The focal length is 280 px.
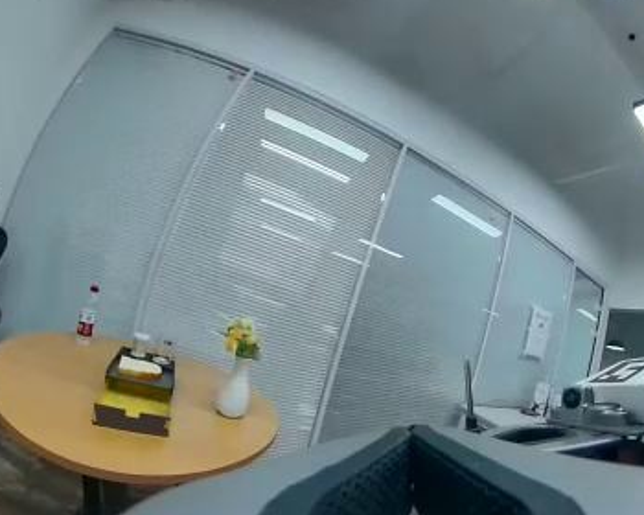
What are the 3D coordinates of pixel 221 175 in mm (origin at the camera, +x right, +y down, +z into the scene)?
(-565, -451, 1564)

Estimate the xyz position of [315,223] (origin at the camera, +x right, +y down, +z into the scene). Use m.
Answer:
(-0.040, -0.196, 1.632)

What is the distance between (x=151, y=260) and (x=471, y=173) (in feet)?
7.144

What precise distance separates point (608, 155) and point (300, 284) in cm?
297.7

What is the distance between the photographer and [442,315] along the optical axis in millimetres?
1723

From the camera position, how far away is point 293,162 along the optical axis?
1645 mm

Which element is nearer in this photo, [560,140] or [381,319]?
[381,319]

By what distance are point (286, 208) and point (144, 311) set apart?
936 millimetres

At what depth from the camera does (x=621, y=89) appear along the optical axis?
3.829 feet

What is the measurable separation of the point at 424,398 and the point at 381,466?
1.909 metres

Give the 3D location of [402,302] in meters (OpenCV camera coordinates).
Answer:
(0.497, 0.285, 1.681)

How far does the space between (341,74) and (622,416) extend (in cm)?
215.4

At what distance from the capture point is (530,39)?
1.345 meters

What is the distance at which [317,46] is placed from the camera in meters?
1.748

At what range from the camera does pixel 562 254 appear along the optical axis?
2.032 metres

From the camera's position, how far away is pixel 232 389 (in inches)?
33.91

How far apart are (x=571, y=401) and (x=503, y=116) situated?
265.8cm

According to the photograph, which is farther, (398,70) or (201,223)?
(398,70)

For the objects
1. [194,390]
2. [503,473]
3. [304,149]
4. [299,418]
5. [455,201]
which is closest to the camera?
[503,473]

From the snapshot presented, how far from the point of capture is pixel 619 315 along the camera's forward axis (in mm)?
2050

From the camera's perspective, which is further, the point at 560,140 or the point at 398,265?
the point at 560,140

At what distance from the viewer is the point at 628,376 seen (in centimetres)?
11.8

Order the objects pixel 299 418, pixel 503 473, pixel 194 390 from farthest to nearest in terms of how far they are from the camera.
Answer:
1. pixel 299 418
2. pixel 194 390
3. pixel 503 473
